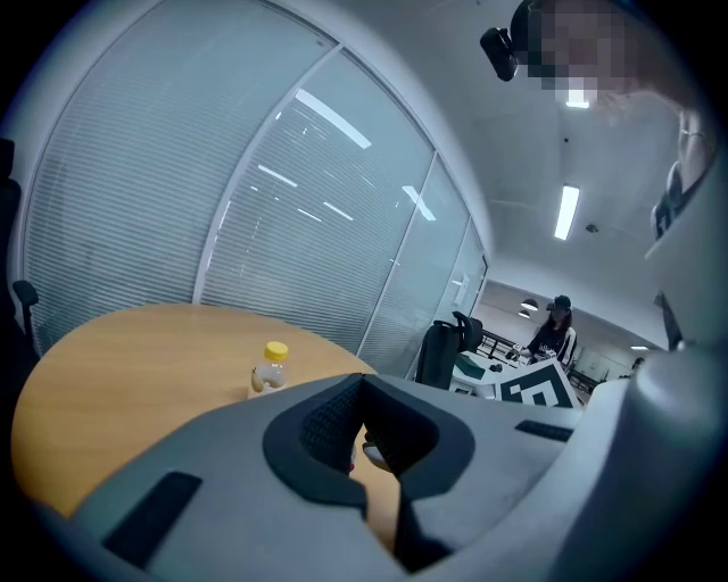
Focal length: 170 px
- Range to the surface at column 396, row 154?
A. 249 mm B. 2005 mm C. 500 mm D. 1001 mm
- D.
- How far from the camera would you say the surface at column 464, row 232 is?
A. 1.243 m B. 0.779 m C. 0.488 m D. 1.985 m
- D.
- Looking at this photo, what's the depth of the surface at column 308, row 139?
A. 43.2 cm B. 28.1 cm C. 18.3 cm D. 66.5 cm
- D.
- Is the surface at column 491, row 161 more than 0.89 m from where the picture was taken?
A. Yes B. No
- A.
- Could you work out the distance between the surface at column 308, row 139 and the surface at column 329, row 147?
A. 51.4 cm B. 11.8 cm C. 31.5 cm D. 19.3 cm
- B.
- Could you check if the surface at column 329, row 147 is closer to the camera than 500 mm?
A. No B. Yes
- A.
